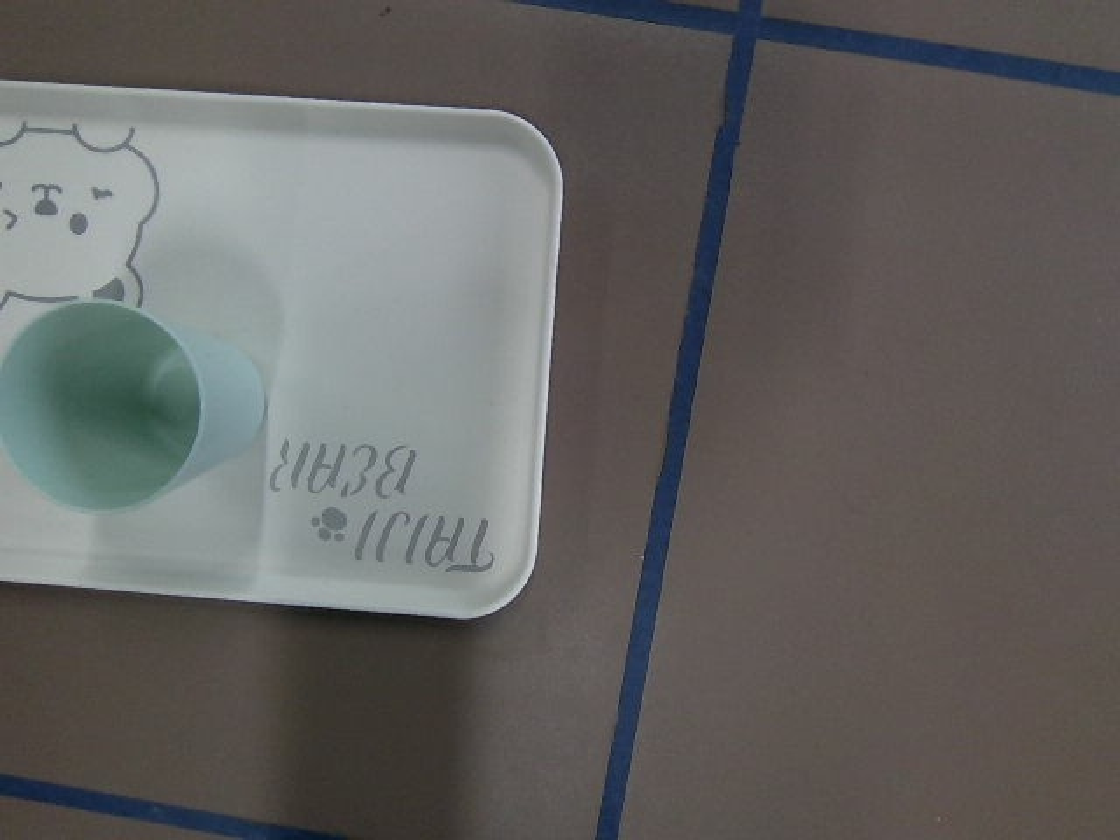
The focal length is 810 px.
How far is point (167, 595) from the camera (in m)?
0.37
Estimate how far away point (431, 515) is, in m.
0.37
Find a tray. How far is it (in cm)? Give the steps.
Pixel: (363, 244)
Opposite edges: (253, 601), (283, 98)
Apparent size = √((283 − 253)² + (601 − 98)²) = 504 px
True size ≈ 22.5 cm
Distance from the camera = focal length × true size / apparent size = 810 × 22.5 / 504 = 36.2 cm
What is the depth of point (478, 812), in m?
0.38
